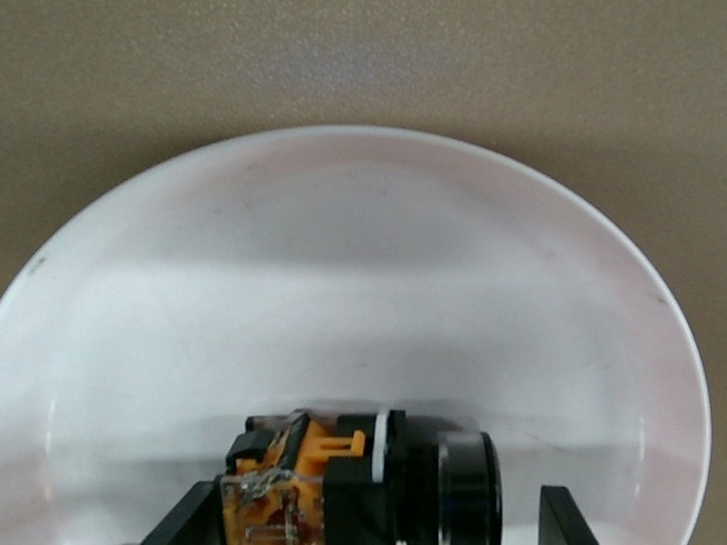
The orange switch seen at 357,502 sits 1.7 in from the gripper's fingertips.
